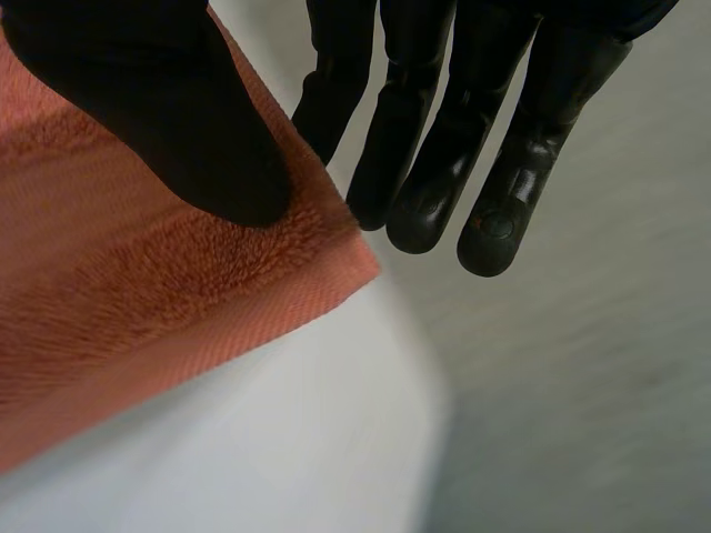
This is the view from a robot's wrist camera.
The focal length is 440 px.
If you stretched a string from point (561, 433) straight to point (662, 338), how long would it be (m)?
0.181 m or so.
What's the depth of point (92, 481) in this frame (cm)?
Roughly 22.8 cm.
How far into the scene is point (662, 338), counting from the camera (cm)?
I'd say 52.6 cm.
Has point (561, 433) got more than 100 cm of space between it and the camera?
No.
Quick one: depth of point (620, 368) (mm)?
It's roughly 549 mm from the lens.
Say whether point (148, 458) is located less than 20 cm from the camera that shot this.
No.
